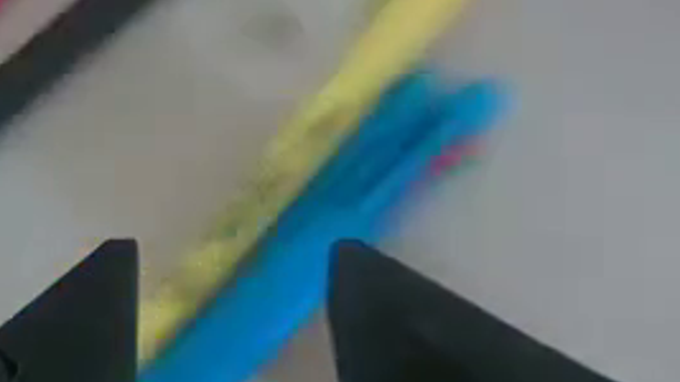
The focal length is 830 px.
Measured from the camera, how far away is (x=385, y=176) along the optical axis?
164 millimetres

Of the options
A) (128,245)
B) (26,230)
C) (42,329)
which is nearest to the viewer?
(42,329)

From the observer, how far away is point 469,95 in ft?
0.552

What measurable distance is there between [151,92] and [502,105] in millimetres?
69

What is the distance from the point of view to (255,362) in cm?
16.4

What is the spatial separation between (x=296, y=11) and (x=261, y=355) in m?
0.068

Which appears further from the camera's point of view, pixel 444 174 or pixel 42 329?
pixel 444 174

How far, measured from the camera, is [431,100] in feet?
0.550

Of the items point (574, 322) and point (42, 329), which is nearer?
point (42, 329)

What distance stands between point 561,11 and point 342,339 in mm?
96

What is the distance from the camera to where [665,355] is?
0.174 metres

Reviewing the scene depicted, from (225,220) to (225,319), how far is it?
0.019m

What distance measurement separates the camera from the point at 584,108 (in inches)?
6.75

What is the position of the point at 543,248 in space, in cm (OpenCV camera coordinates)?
(3.7, 1.1, 17.2)

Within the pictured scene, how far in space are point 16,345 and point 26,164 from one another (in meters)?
0.099

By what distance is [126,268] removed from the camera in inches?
3.69

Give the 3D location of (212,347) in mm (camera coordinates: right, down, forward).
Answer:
(-25, 30, 160)

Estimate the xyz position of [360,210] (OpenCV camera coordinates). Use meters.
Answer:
(0.003, 0.003, 0.163)

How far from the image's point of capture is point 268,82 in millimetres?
166

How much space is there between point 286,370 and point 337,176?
0.040 metres

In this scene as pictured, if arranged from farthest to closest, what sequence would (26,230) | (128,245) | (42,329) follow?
(26,230), (128,245), (42,329)

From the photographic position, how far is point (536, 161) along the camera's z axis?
0.171 metres

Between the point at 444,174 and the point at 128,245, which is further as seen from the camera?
the point at 444,174
